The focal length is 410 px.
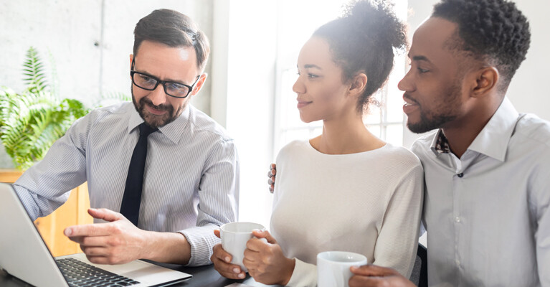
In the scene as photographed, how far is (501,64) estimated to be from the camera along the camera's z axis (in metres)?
1.03

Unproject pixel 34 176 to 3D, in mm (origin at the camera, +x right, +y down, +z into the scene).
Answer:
(-878, 122, 1508)

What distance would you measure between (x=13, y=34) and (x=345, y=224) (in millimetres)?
3036

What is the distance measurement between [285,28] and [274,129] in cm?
92

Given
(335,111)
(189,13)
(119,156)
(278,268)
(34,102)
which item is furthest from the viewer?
(189,13)

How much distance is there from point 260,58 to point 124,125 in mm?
2316

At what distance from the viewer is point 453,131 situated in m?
1.10

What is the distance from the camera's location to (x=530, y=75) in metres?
1.43

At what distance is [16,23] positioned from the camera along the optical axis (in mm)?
3072

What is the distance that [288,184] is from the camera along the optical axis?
54.0 inches

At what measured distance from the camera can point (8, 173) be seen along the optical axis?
263 cm

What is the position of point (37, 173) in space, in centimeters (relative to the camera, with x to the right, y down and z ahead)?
(-87, 11, 152)

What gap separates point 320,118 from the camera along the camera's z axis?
4.27 ft

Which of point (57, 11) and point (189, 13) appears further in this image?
point (189, 13)

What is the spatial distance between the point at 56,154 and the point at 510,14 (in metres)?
1.57

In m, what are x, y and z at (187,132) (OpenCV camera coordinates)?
(-0.33, -0.04, 1.57)

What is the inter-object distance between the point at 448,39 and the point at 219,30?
3075mm

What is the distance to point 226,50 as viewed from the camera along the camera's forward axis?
12.2ft

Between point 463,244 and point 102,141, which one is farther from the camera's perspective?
point 102,141

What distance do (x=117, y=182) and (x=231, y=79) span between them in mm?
2285

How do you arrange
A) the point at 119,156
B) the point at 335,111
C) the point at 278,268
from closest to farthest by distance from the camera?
the point at 278,268
the point at 335,111
the point at 119,156

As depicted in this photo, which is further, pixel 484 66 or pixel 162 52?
pixel 162 52

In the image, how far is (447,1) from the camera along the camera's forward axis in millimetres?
1081
